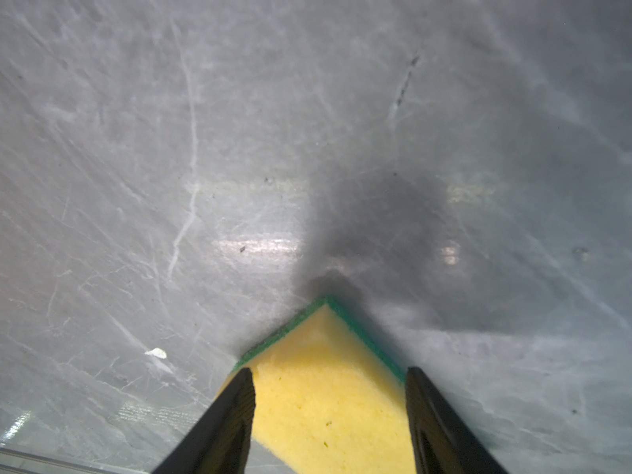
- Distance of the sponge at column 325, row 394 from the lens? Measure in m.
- 0.107m
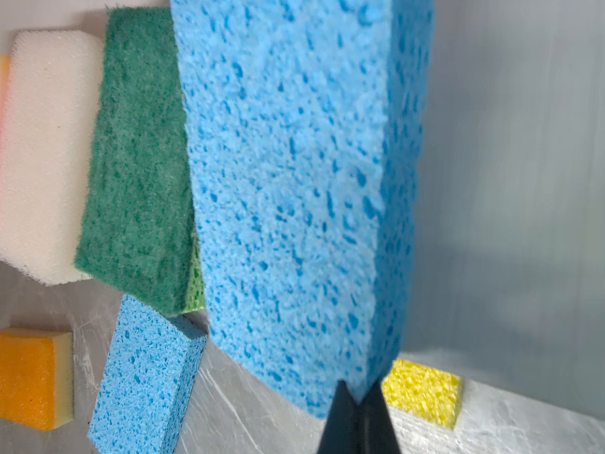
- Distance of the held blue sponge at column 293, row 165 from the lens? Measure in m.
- 0.083m
